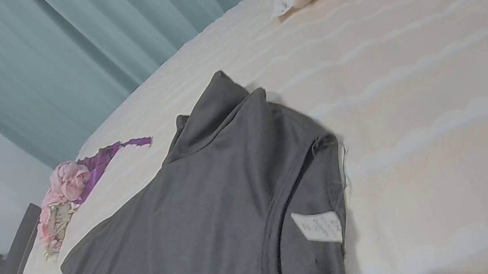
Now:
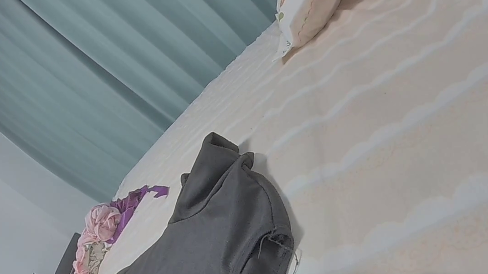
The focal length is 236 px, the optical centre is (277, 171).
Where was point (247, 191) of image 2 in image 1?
[274, 117]
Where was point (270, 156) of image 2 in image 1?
[284, 93]
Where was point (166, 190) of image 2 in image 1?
[148, 140]
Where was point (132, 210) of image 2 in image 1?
[104, 166]
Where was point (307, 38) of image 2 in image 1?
[305, 1]
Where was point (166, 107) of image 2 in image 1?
[135, 70]
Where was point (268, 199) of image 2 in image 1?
[297, 121]
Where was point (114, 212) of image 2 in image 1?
[82, 170]
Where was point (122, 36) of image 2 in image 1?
out of view
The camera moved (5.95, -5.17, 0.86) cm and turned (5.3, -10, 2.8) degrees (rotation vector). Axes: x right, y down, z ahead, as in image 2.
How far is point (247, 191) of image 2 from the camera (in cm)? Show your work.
Same point in image 1: (274, 117)
Lens distortion: small
Corrected for the turn = (274, 117) rotated by (-5.3, 10, -2.8) degrees = (313, 138)
Shift in x = 313 − 247 = 66 px
Pixels from centre = 313 − 277 = 36 px
Depth = (focal length × move right − pixels from centre × move ahead) ÷ shift = (236 × 5.95 − 36 × 0.86) ÷ 66 = (1404.2 − 30.96) ÷ 66 = 1373.24 ÷ 66 = 20.8 cm
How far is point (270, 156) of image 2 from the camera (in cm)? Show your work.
Same point in image 1: (284, 93)
Lens distortion: small
Corrected for the turn = (284, 93) rotated by (-5.3, 10, -2.8) degrees = (322, 114)
Shift in x = 322 − 270 = 52 px
Pixels from centre = 322 − 277 = 45 px
Depth = (focal length × move right − pixels from centre × move ahead) ÷ shift = (236 × 5.95 − 45 × 0.86) ÷ 52 = (1404.2 − 38.7) ÷ 52 = 1365.5 ÷ 52 = 26.3 cm
